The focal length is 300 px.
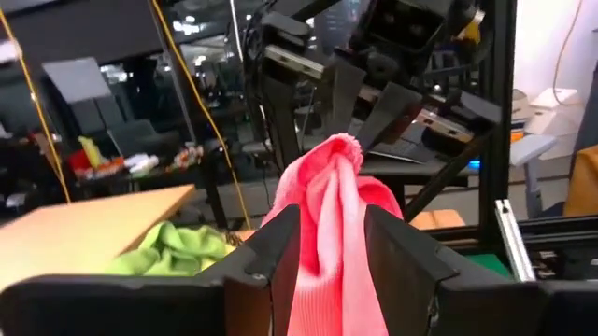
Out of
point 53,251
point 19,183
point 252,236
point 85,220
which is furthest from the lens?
point 19,183

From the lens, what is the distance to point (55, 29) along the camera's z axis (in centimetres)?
311.9

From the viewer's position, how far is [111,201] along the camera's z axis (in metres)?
1.213

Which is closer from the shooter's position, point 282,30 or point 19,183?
point 282,30

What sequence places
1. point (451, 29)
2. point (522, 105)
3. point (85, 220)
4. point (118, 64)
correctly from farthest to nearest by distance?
point (118, 64), point (522, 105), point (85, 220), point (451, 29)

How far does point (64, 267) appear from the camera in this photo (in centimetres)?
77.3

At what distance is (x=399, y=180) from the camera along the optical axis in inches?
34.14

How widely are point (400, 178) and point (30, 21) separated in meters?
4.095

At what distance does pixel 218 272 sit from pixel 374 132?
164 mm

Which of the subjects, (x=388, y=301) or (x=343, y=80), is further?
(x=343, y=80)

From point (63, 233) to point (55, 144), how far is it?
131.8cm

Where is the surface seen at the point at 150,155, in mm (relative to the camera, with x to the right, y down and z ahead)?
(-1133, -118, 2262)

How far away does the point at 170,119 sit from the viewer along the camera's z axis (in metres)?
3.516

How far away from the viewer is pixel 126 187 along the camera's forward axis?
2058mm

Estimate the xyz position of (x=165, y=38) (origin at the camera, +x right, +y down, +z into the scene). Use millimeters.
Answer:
(-1424, -1389, 3146)

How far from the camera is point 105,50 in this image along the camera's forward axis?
126.77 inches

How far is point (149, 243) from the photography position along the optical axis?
0.460 meters

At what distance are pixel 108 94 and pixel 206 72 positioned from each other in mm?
1066

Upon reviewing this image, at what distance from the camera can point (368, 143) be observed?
204 mm

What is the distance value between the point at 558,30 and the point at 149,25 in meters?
3.813

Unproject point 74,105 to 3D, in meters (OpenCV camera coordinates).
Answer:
(-2.469, -0.708, 3.247)

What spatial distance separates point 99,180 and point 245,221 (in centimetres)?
113.4

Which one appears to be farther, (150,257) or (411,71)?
(150,257)
